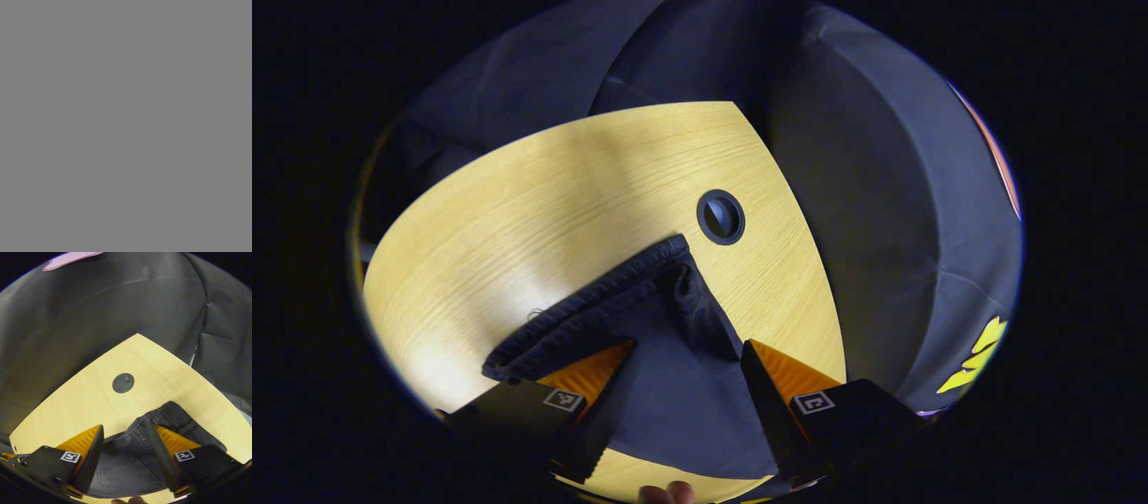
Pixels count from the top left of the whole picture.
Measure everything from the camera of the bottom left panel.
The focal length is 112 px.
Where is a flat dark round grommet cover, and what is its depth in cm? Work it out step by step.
Position in the image: (123, 383)
Endpoints: (112, 383), (134, 383)
Span in pixels = 134 - 112 = 22 px
True span ≈ 5.3 cm
Distance = focal length · true span / span in pixels = 112 · 5.3 / 22 = 27.0 cm
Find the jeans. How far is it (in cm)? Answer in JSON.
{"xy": [129, 465], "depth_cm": 13.2}
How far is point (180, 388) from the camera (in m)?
0.200
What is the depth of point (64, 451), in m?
0.062
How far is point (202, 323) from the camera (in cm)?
39.3
